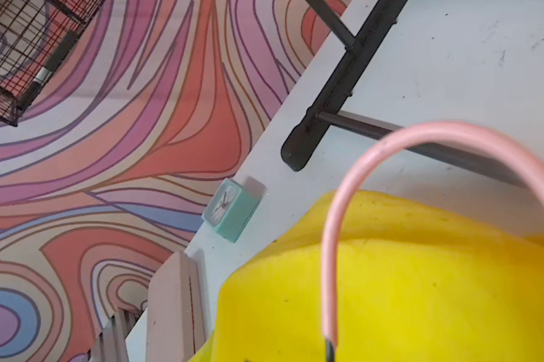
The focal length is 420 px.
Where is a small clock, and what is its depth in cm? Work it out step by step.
Position in the image: (230, 204)
Endpoints: (216, 231), (244, 187)
Size in pixels = √((244 − 216)² + (231 − 187)²) = 52 px
Actual size ≈ 6.1 cm
Distance from the camera = focal length × actual size ÷ size in pixels = 420 × 6.1 ÷ 52 = 49.3 cm
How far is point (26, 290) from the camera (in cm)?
58.2
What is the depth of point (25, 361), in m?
0.60
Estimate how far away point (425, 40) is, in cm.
46.0
